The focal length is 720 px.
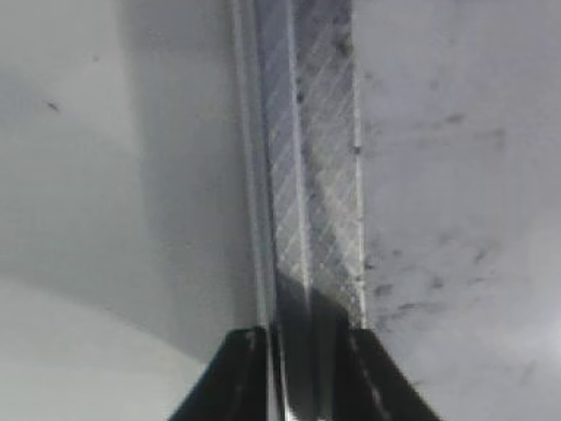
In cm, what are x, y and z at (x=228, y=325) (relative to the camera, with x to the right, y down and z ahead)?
(-0.9, 1.9, 12.0)

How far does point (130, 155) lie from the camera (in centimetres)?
10.6

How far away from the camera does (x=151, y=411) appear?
4.77 inches

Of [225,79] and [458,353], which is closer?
[225,79]

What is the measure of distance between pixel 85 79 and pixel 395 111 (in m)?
0.045

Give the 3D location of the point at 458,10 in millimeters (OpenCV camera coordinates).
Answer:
(26, -29, 105)

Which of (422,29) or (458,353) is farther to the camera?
(458,353)

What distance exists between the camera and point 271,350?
118 mm

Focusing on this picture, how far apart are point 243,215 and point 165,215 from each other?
12 mm

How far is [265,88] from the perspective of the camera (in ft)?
0.331

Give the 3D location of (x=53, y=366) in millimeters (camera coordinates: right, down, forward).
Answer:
(-35, 24, 114)

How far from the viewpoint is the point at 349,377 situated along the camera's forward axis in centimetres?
10.1

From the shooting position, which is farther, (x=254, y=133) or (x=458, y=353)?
(x=458, y=353)

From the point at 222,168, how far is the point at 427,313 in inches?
1.70

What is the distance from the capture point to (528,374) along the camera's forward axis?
0.438 feet

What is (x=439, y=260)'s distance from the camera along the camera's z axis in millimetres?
119

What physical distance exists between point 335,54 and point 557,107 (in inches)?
1.57

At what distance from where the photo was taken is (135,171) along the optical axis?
10.7 cm

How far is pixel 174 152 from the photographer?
10.7 centimetres
